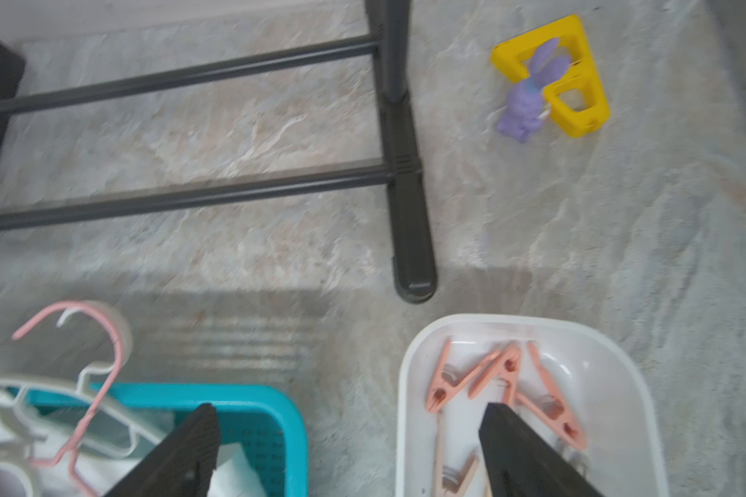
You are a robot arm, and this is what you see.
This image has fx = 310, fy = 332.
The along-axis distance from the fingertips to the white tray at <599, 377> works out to 11 centimetres.
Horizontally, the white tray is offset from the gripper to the right.
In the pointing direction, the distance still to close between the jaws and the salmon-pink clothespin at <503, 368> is 13 centimetres.
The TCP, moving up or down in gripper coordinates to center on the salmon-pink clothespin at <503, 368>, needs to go 12 centimetres down.
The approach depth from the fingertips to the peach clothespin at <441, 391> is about 13 centimetres.
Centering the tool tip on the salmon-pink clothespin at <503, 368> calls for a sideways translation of 13 centimetres right.
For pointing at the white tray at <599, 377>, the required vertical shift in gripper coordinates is down.
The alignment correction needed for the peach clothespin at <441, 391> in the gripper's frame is 8 centimetres right and 15 centimetres down.
